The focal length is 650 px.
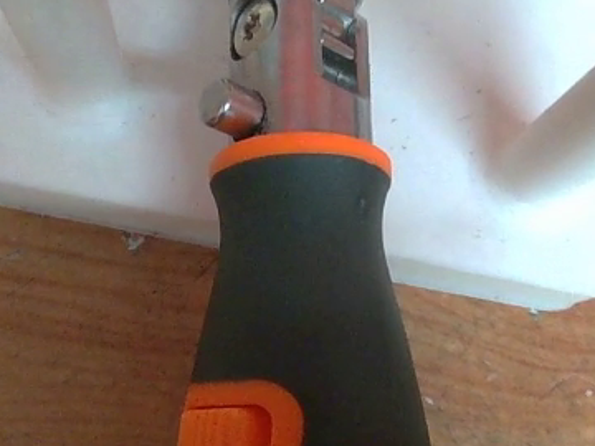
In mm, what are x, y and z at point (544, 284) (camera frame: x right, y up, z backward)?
(45, -11, -115)

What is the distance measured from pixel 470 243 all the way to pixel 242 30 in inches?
2.09

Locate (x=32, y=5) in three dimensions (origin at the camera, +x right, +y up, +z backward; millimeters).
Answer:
(-34, 27, -85)

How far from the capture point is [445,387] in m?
0.121

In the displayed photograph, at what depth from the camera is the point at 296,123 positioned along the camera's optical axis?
0.086m

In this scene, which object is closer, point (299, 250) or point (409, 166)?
point (299, 250)

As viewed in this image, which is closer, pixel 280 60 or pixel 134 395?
pixel 280 60

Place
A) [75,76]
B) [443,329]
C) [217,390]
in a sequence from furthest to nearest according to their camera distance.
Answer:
[443,329], [75,76], [217,390]

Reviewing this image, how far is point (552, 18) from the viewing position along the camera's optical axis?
129mm

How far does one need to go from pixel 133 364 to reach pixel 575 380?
3.39 inches

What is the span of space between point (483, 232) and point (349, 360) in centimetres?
5.1

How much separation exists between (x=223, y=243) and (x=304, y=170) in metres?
0.015

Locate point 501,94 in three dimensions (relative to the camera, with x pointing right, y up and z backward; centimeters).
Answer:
(3.8, 2.4, -12.3)

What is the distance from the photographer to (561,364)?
0.410 feet

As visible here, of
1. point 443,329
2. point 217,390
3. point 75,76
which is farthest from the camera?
point 443,329

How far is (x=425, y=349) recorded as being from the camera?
0.123m

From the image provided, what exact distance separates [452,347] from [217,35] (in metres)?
0.073

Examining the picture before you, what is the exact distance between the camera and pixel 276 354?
0.074 m

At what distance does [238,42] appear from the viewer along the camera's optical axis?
0.308 feet

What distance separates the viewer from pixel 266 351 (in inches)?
2.94

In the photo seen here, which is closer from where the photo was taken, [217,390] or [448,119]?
[217,390]

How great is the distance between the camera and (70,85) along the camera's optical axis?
0.345 ft
